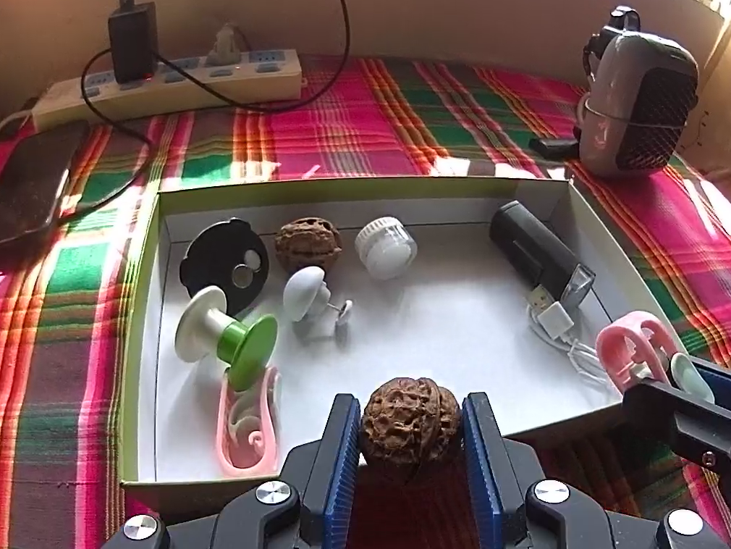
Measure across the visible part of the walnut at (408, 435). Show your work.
Physical size ≈ 2.6 cm
Edge pixels: (404, 475), (416, 378)
Apparent size = √((416 - 404)² + (475 - 378)²) = 98 px
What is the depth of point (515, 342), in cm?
21.8
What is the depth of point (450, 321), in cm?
21.9
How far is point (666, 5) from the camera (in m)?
0.479
